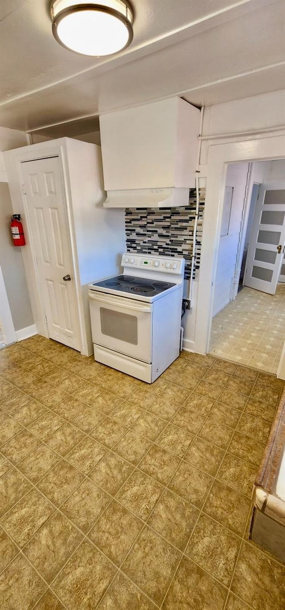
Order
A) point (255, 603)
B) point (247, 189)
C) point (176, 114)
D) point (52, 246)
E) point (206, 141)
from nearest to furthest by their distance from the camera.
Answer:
point (255, 603)
point (176, 114)
point (206, 141)
point (52, 246)
point (247, 189)

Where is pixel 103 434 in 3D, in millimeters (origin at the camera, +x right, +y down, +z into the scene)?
(-272, 902, 1805)

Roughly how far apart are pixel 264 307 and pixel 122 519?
3.52 meters

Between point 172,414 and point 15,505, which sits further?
point 172,414

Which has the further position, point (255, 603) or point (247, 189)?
point (247, 189)

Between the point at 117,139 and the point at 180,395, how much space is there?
2.14 m

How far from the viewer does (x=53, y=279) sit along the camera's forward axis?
2695mm

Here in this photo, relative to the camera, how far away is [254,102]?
1856 mm

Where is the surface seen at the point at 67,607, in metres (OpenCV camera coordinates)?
(-0.30, 1.20, 1.02)

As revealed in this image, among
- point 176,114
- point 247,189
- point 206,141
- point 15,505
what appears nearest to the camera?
point 15,505

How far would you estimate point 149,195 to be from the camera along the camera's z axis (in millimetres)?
2072

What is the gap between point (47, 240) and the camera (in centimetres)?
256

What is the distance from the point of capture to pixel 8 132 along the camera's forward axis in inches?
101

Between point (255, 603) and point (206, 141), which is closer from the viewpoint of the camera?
point (255, 603)

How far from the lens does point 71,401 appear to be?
83.0 inches

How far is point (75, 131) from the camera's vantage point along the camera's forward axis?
278 centimetres

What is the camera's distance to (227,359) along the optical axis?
266 centimetres

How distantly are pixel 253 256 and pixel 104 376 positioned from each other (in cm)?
371

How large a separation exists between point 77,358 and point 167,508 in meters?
1.64

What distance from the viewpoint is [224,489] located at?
4.75ft

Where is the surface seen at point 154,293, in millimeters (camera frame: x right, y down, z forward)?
(100, -93, 2121)

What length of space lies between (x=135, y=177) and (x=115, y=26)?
3.57 feet

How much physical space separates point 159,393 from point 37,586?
1321 millimetres
